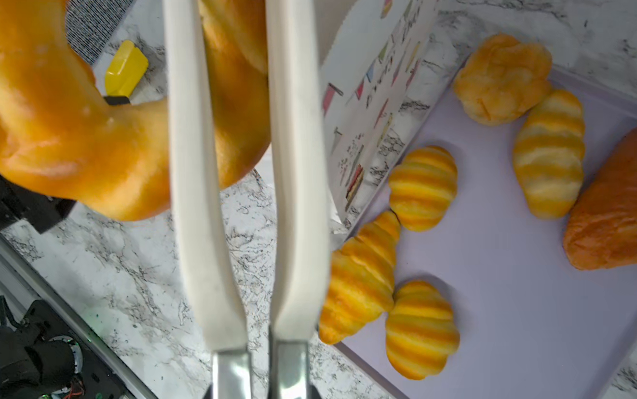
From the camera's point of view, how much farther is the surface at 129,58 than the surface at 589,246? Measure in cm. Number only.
12.0
